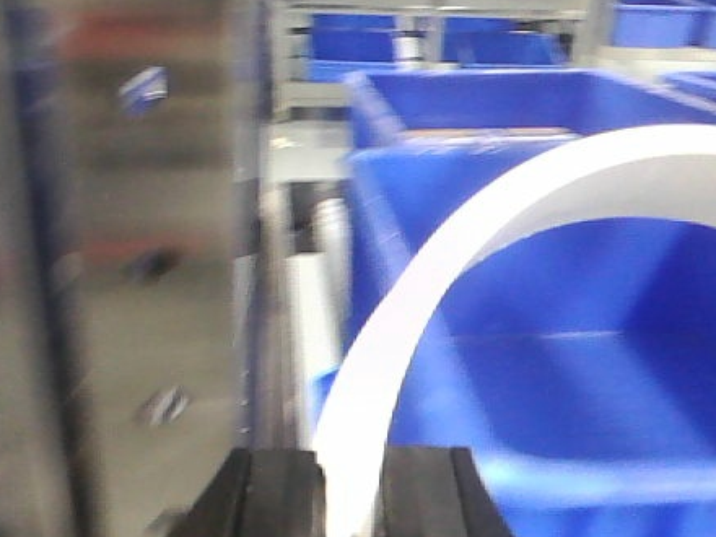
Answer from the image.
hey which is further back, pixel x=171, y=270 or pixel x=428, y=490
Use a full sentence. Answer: Given pixel x=171, y=270 and pixel x=428, y=490, the farther one from the lens is pixel x=171, y=270.
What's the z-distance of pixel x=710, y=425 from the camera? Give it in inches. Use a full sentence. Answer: The distance from the camera to pixel x=710, y=425 is 21.4 inches.
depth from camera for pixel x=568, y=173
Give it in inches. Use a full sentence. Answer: Seen from the camera, pixel x=568, y=173 lies at a depth of 5.7 inches.
